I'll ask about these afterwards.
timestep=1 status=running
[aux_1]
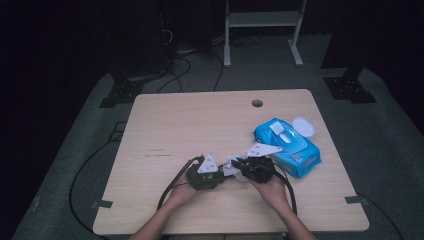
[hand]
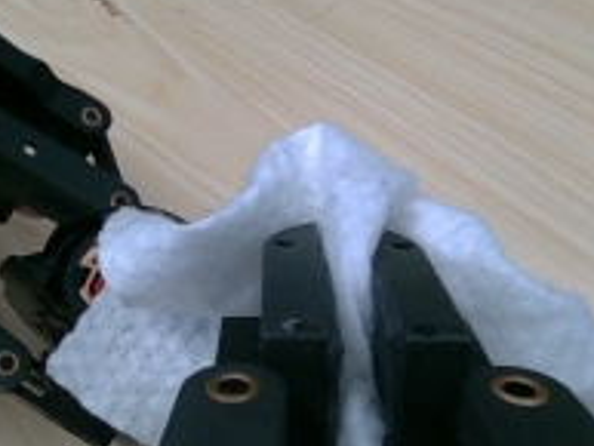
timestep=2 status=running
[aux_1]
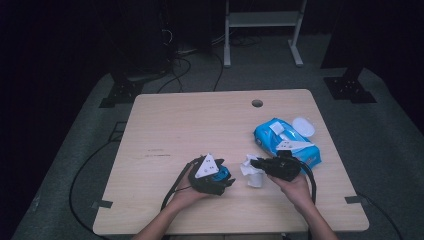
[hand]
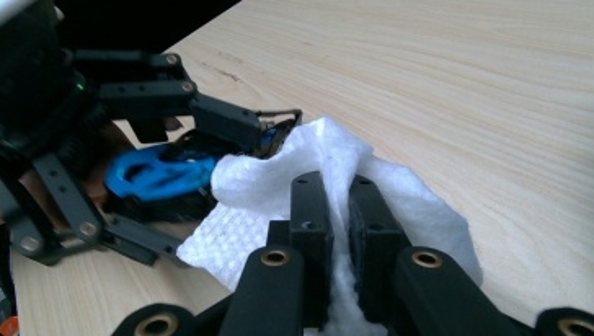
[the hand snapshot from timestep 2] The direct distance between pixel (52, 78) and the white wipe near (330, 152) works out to 14.0 cm.
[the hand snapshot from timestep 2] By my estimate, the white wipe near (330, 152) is 10.7 cm from the camera.
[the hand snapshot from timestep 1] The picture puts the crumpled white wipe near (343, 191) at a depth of 11.2 cm.
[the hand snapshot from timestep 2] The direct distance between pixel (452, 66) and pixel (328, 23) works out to 16.8 cm.
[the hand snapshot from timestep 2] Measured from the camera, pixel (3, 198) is 14.6 cm away.
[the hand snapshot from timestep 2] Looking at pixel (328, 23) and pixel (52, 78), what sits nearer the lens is pixel (52, 78).
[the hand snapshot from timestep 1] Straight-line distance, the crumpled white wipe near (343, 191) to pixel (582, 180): 14.8 cm.
